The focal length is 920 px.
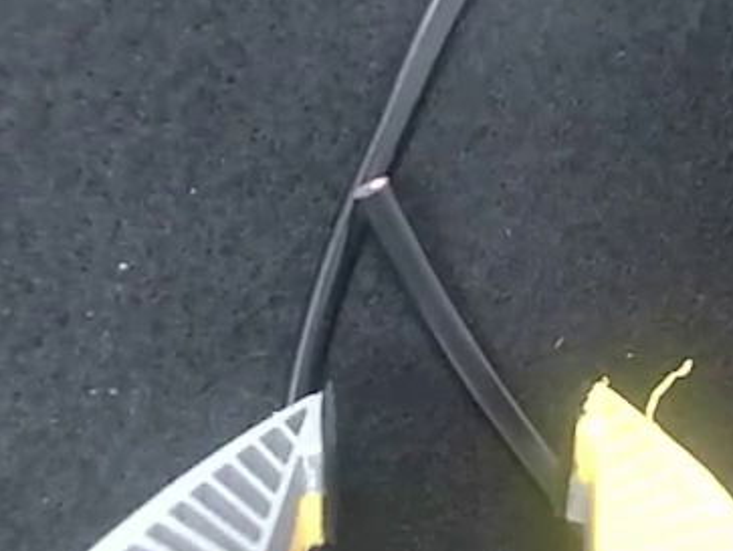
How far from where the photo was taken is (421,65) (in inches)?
5.12

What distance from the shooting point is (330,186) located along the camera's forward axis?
0.131 m

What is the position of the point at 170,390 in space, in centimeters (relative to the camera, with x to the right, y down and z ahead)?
(-2.7, 1.6, 13.0)

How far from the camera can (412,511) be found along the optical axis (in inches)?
5.27

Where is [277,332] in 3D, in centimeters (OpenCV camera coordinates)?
(-1.2, 0.8, 13.1)

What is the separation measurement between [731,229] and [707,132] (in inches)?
0.60

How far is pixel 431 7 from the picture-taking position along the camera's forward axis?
0.426ft

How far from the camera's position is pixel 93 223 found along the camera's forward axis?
0.128 metres

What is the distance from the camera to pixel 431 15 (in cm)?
13.0

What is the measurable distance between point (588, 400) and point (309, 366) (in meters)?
0.042

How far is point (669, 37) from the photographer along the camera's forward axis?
0.445 ft

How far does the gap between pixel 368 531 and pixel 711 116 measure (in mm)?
80

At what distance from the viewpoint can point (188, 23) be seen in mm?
128

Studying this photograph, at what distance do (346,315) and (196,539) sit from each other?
0.043 m

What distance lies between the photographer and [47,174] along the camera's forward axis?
0.127m

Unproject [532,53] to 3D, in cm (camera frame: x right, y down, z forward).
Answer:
(2.4, -3.2, 13.3)

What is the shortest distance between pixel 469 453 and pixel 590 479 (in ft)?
0.091

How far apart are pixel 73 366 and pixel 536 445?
0.067m
